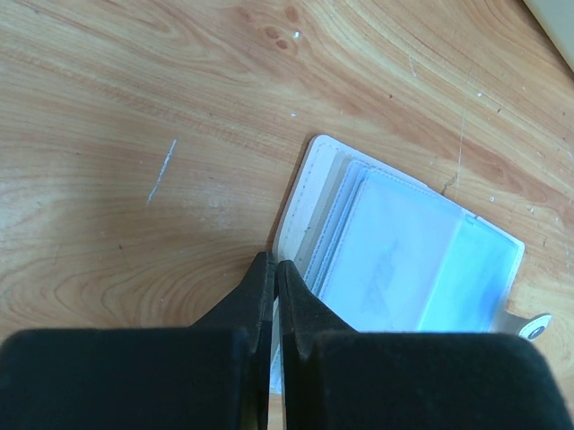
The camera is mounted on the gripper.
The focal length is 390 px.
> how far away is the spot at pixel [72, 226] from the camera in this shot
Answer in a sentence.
Along the camera's viewing axis, the spot at pixel [72, 226] is 11.8 centimeters out.
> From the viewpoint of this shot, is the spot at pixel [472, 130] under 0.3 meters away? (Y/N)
Y.
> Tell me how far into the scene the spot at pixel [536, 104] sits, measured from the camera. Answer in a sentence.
The estimated depth of the spot at pixel [536, 104] from the camera is 21.6 centimeters.
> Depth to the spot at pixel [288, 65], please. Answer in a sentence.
The spot at pixel [288, 65] appears at a camera distance of 14.3 centimeters.
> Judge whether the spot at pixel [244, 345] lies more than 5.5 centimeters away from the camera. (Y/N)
N.
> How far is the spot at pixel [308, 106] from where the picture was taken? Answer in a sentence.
The estimated depth of the spot at pixel [308, 106] from the camera is 15.0 centimeters.
